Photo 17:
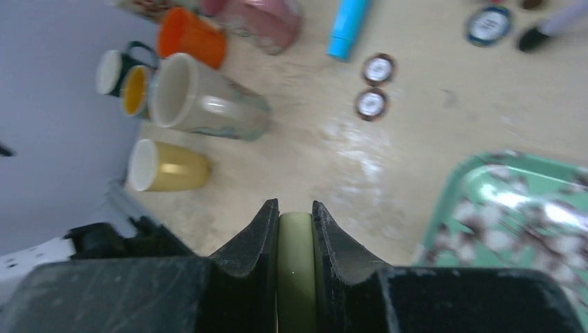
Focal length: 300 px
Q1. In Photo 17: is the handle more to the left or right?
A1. left

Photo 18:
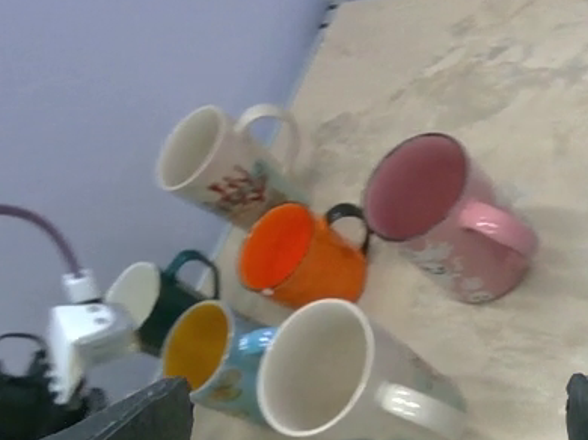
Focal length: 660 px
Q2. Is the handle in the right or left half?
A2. right

